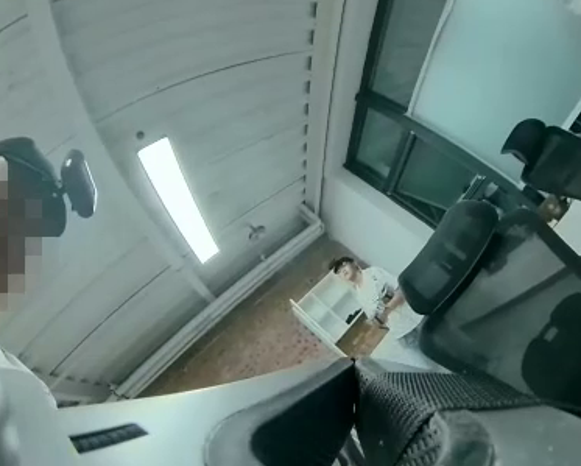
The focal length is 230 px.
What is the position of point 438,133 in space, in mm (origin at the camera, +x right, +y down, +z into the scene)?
(1329, -971, 1834)

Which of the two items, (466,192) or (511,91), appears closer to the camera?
(511,91)

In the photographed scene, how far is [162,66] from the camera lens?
1339 millimetres

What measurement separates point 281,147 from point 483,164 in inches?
79.75

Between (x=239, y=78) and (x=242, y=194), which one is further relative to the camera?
(x=242, y=194)

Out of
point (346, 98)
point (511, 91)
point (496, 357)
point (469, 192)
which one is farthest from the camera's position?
point (346, 98)

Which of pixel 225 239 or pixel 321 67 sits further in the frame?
pixel 225 239

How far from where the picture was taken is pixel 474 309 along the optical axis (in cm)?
49.3

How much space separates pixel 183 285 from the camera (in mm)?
2737

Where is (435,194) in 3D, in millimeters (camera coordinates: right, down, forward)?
(1576, -458, 2274)

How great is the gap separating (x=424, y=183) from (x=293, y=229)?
211.3cm

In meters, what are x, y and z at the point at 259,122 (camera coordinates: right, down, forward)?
(-0.317, -1.016, 2.148)

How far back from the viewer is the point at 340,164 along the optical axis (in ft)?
9.77

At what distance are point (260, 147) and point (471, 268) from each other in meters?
2.23

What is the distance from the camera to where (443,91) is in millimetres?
1603

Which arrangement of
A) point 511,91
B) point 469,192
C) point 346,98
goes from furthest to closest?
point 346,98 > point 469,192 > point 511,91

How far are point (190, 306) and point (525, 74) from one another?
415.6 centimetres

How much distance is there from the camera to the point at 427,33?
1470 mm

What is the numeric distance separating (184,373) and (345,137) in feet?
11.35

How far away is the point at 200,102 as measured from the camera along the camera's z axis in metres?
1.67

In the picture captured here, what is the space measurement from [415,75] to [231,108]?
5.517ft

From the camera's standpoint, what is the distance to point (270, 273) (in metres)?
3.25

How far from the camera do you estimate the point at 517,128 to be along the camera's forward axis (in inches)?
30.66
